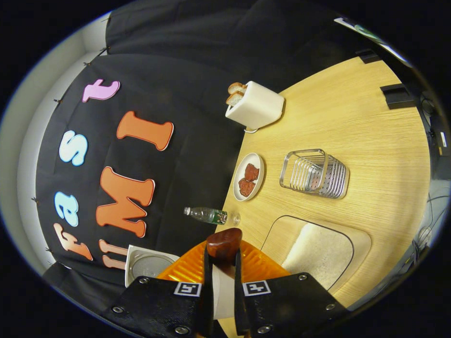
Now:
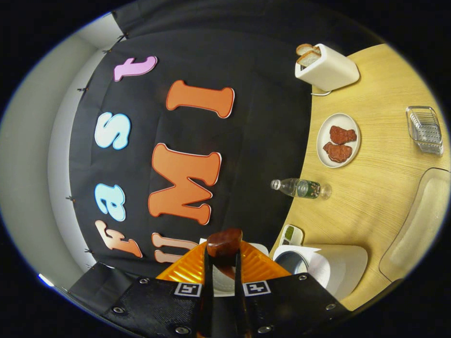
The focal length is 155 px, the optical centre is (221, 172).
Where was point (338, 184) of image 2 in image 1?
[244, 215]
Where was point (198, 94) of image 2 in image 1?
[144, 126]
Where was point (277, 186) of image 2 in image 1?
[187, 212]
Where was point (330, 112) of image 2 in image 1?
[250, 150]
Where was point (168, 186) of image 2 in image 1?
[111, 202]
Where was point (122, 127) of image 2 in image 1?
[81, 146]
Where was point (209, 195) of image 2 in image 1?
[144, 213]
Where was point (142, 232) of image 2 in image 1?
[91, 237]
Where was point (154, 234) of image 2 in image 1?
[101, 241]
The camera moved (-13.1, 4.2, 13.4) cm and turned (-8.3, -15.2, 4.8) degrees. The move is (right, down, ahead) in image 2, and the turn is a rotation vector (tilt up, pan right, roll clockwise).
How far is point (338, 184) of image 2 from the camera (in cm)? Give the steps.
In image 1: (244, 215)
Lens distortion: too large to triangulate
Depth ≈ 39.7 cm
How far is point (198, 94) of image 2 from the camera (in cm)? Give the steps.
In image 1: (144, 126)
Lens distortion: too large to triangulate
Depth ≈ 58.4 cm
